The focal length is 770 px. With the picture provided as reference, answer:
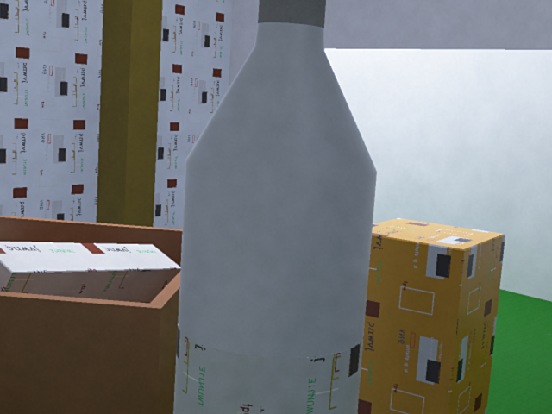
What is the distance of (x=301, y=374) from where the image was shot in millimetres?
325

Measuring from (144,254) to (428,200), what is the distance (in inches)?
25.60

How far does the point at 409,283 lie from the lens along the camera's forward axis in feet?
1.346

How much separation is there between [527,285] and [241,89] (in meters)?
0.895

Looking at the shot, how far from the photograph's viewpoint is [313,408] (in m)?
0.329

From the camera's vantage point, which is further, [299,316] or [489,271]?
[489,271]

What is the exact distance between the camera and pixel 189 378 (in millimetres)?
341

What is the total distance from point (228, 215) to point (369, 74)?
1.038 metres

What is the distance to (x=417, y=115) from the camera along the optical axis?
1.247m

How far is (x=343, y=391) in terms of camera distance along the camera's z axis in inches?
13.38

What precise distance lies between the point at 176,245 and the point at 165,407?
10.83 inches

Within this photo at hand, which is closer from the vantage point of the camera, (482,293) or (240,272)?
(240,272)

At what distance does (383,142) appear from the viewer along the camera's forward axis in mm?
1300

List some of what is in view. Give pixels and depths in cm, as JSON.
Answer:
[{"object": "box", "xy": [71, 270], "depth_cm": 60.3}]

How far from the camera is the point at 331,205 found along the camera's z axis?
0.318 meters

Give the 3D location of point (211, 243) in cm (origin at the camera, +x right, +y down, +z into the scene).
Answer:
(-2.7, 1.5, 32.5)

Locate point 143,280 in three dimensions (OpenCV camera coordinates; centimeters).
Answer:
(-11.7, 6.5, 68.4)
